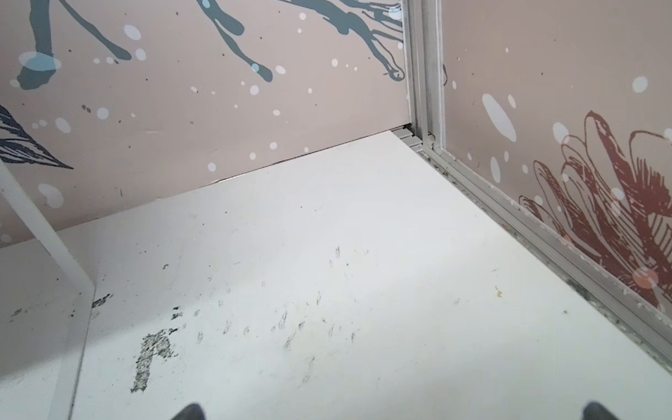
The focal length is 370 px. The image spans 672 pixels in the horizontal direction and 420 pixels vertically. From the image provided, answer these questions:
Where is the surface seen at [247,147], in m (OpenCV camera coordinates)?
(-0.107, -0.075, 0.500)

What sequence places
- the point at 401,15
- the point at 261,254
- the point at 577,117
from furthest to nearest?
the point at 401,15 → the point at 261,254 → the point at 577,117

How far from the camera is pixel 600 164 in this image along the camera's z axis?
0.27 m

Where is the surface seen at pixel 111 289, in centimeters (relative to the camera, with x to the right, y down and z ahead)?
(-18.5, 6.3, 35.0)

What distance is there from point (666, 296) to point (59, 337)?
0.46 meters

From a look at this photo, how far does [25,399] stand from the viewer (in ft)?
0.91

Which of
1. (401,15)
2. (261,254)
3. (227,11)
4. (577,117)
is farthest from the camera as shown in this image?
(401,15)

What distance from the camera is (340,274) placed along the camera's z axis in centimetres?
30.5

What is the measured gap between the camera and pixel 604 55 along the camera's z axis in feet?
0.79

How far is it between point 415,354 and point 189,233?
0.852ft

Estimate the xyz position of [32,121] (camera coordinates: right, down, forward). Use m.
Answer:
(-0.305, -0.085, 0.438)

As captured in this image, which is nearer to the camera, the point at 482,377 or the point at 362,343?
the point at 482,377

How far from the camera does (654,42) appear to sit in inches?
8.07

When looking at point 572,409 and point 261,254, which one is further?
point 261,254

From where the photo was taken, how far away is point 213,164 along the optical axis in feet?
1.64

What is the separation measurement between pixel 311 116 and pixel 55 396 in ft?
1.17

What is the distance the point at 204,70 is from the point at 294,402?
36.1 centimetres

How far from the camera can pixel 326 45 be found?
0.47m

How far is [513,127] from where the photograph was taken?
365mm

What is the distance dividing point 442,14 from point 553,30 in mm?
178

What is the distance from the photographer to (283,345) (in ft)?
0.86

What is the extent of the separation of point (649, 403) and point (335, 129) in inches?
16.91
